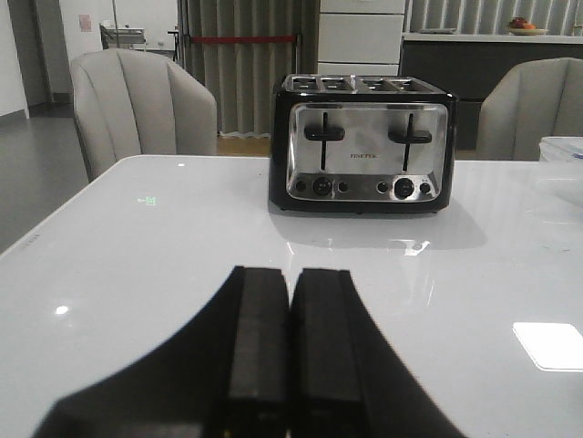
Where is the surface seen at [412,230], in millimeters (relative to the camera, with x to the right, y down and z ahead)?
(162, 43, 605)

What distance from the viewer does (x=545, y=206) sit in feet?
2.270

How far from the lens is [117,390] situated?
6.5 centimetres

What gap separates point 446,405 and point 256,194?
45.4 centimetres

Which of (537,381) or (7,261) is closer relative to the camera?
(537,381)

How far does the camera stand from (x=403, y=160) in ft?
2.024

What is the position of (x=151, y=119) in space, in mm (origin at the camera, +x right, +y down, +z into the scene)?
(-470, -266, 1499)

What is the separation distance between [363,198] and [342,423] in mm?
564

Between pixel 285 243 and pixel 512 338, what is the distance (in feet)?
0.885

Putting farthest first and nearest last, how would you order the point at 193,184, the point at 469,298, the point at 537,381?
1. the point at 193,184
2. the point at 469,298
3. the point at 537,381

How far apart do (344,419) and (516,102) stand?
174.8 centimetres

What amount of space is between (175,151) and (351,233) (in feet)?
3.713

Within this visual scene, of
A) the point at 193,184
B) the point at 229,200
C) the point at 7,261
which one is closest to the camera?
the point at 7,261

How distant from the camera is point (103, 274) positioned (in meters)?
0.488

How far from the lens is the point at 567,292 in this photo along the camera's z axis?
0.469m

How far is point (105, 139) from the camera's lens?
53.63 inches

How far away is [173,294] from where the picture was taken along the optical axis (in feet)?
1.489

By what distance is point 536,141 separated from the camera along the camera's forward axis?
1611 millimetres

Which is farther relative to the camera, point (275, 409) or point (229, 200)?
point (229, 200)

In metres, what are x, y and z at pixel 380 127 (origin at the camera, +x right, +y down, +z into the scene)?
(0.118, -0.096, 0.600)

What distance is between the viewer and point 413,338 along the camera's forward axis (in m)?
0.395

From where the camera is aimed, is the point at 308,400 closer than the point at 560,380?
Yes
